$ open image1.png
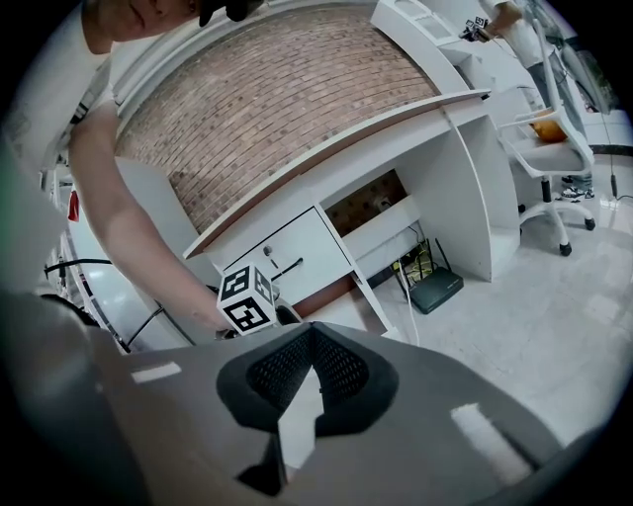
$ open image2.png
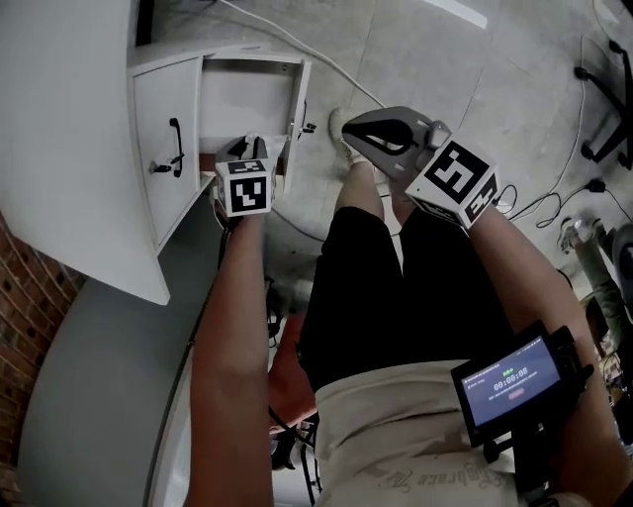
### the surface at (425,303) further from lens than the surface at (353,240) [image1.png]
No

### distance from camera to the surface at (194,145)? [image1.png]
Maybe 696 mm.

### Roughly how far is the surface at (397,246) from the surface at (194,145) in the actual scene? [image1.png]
About 1471 mm.

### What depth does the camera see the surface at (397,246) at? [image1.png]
Approximately 866 mm.

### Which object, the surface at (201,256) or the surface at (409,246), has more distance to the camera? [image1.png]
The surface at (409,246) is farther.

